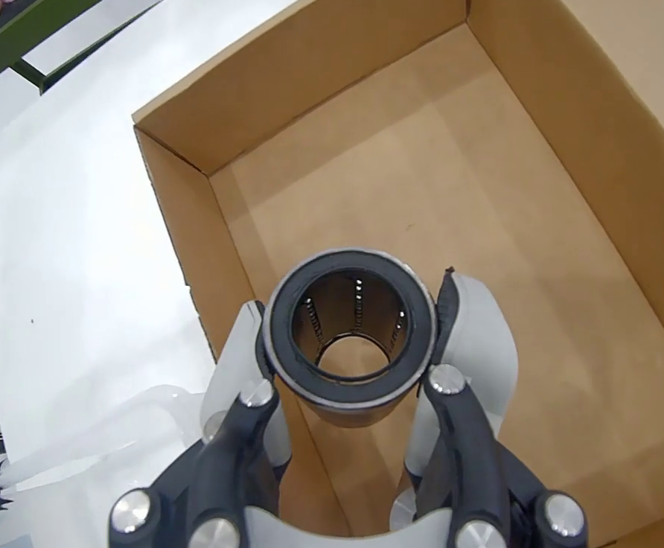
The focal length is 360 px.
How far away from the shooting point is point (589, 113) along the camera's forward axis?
156 mm

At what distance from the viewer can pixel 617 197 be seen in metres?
0.16

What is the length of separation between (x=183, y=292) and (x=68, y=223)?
13.0 cm

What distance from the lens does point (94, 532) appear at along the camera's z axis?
0.806 feet

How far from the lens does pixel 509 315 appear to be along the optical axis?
0.19 meters

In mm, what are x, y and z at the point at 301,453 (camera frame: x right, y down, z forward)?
(-18, 98, 189)

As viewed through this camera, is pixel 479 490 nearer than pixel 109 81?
Yes

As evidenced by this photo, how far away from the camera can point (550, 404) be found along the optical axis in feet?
0.56

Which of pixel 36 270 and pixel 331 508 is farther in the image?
pixel 36 270

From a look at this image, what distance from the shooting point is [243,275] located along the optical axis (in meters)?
0.24

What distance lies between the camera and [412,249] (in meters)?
0.21

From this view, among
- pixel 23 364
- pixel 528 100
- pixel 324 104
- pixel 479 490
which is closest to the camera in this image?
pixel 479 490

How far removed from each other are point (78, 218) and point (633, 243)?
15.03 inches

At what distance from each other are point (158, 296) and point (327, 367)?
138 mm

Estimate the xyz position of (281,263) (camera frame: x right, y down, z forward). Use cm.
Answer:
(-3.5, -0.7, 23.5)

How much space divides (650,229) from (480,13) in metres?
0.15

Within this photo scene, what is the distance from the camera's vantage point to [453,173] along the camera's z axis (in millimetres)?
211
